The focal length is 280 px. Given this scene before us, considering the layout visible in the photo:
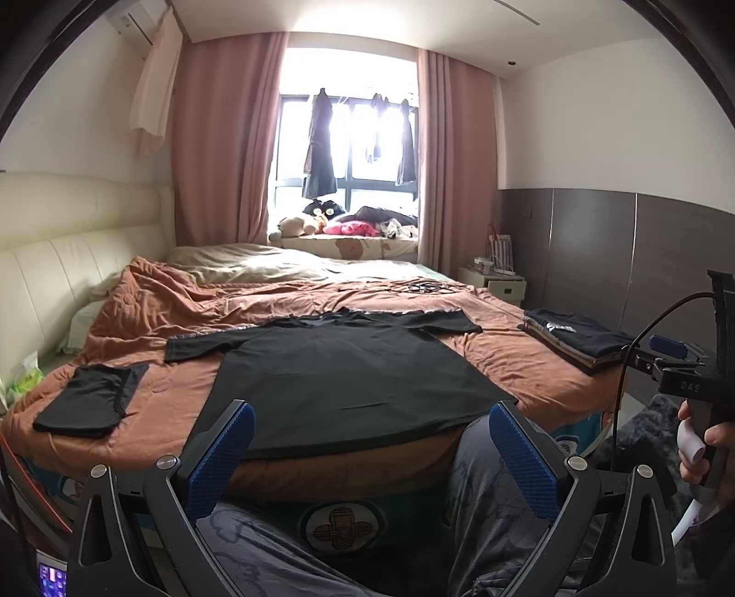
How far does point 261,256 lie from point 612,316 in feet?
6.89

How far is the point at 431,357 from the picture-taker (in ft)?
2.20

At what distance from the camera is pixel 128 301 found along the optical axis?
0.67m

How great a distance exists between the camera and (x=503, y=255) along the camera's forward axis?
2013 millimetres

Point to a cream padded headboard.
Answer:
(54,270)

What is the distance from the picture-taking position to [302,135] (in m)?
2.00

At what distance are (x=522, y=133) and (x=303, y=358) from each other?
7.834ft

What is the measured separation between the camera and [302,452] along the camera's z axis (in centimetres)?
36.5

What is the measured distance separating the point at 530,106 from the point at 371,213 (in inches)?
66.62

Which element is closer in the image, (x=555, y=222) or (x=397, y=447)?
(x=397, y=447)

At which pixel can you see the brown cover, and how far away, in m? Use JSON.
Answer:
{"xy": [514, 363], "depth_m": 0.648}

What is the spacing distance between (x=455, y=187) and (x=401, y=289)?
120.3 centimetres

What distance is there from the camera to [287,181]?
7.080 ft

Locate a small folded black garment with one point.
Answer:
[87, 399]

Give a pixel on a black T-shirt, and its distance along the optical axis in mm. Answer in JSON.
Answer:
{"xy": [339, 372], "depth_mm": 592}

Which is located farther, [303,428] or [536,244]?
[536,244]

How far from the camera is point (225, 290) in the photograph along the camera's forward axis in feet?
3.71

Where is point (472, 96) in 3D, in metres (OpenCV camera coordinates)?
(0.862, -1.856, 1.704)

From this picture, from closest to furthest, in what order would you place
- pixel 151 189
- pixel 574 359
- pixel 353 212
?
1. pixel 574 359
2. pixel 151 189
3. pixel 353 212

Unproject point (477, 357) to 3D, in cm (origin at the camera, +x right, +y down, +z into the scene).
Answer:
(27.5, 9.9, 68.6)

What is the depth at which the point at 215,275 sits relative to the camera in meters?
1.17
